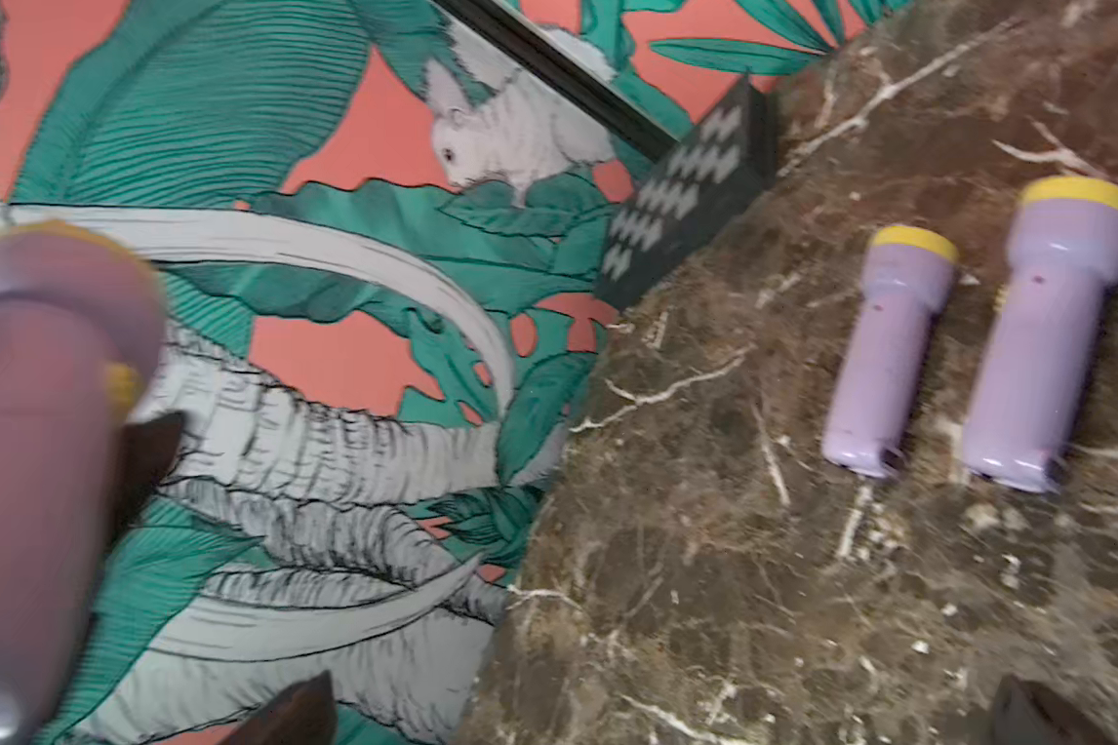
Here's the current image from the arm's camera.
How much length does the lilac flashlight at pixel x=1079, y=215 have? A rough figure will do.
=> That's around 121 mm.
